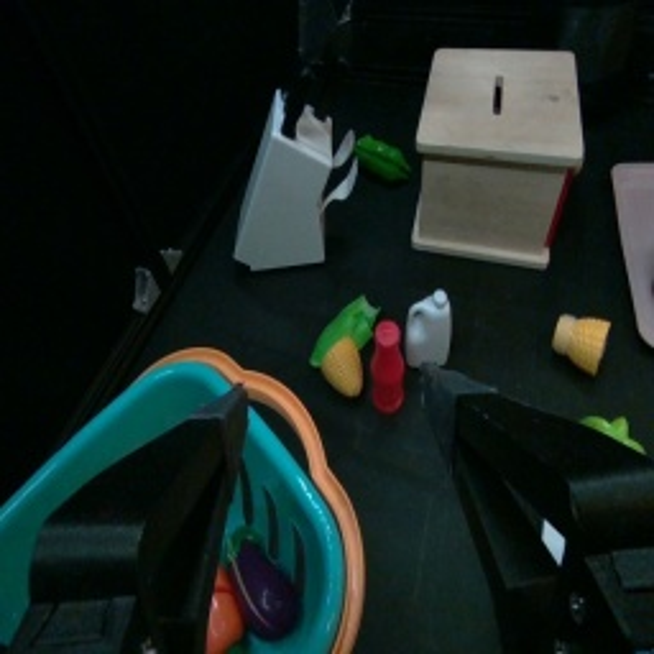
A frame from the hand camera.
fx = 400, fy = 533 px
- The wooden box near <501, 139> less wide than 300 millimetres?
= Yes
